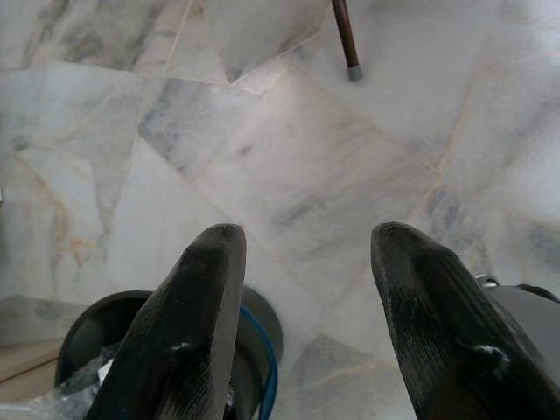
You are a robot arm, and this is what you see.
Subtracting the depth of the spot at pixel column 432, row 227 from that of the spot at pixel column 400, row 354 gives -53.3 cm.
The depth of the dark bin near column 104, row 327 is 53.6 cm.
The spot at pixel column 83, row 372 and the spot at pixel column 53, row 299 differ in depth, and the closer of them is the spot at pixel column 83, row 372.
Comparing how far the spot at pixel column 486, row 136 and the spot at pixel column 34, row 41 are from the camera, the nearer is the spot at pixel column 486, row 136.
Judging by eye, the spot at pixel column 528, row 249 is 57.3 cm from the camera.
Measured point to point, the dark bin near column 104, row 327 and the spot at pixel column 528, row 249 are 67.8 cm apart.
